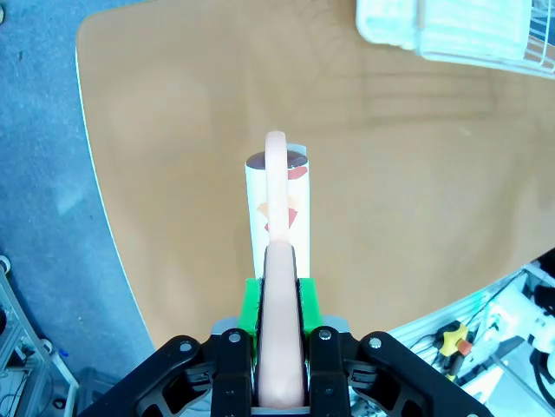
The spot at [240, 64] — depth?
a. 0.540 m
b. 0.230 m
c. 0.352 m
c
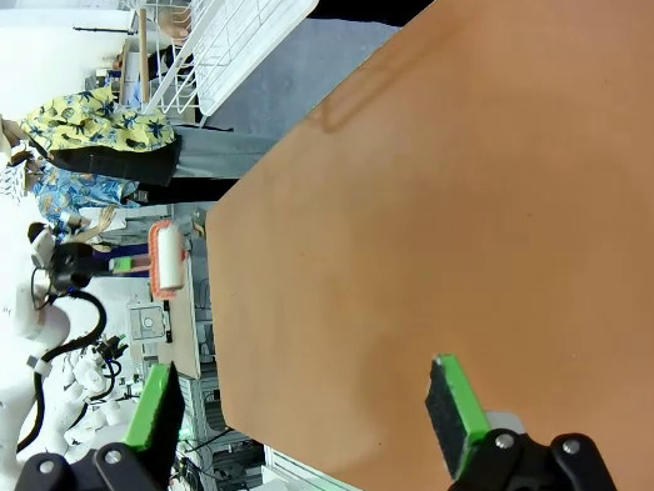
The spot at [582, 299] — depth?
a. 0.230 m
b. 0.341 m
b
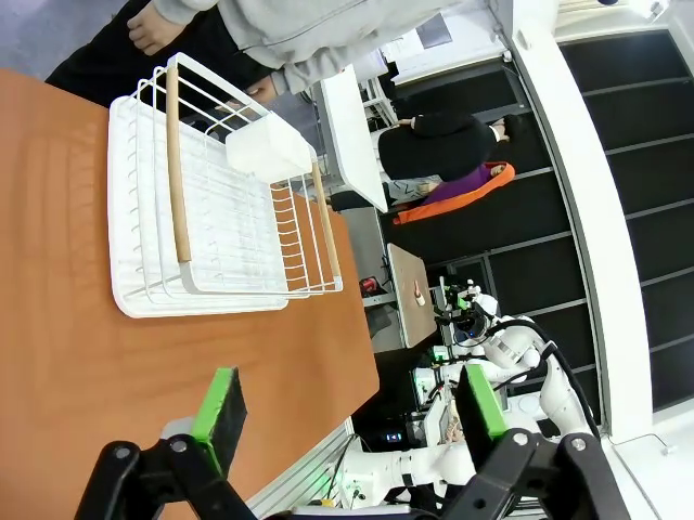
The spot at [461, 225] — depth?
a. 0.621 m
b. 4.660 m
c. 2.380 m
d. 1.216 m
b
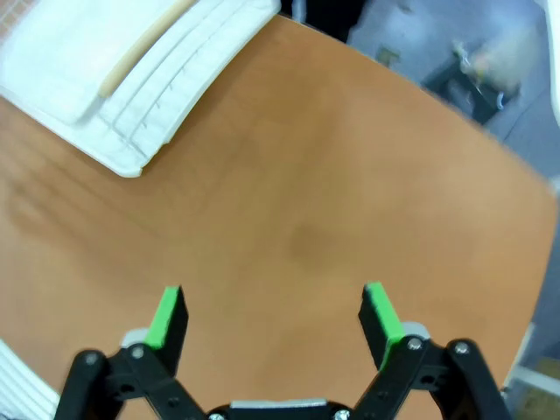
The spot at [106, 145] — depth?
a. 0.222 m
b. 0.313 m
b
